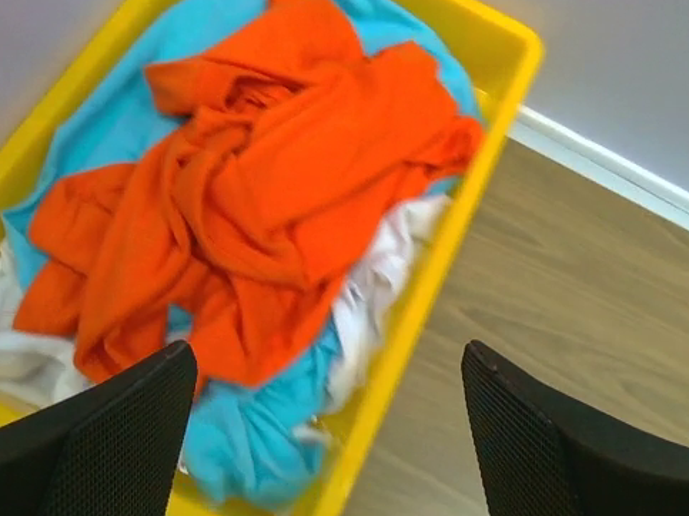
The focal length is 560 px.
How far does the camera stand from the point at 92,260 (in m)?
0.29

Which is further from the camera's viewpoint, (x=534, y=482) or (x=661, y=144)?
(x=661, y=144)

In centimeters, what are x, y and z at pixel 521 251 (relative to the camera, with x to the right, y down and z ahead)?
(12.7, -0.4, 40.1)

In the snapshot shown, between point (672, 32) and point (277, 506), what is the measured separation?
369mm

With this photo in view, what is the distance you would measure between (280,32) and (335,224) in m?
0.12

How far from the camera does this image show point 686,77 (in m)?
0.37

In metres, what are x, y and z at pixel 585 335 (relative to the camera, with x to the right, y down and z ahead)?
(0.169, 0.055, 0.387)

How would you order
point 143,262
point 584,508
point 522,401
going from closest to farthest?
1. point 584,508
2. point 522,401
3. point 143,262

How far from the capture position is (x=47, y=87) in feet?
1.08

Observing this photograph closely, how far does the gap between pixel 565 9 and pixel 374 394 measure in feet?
0.92

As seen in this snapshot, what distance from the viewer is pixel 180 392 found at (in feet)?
0.45

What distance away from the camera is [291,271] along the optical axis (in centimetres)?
29.8

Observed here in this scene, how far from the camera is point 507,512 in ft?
0.35

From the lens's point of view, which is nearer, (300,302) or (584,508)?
(584,508)

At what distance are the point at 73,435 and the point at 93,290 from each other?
0.692 feet

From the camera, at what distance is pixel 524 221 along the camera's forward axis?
41.0 centimetres

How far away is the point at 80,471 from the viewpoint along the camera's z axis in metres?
0.09

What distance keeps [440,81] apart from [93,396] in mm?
322

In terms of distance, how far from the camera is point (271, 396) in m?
0.31

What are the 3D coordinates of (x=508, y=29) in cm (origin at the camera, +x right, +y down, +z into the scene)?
(11.2, -15.5, 38.4)

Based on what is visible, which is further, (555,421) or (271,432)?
(271,432)

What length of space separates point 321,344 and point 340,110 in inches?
5.18

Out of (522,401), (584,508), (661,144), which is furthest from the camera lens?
(661,144)
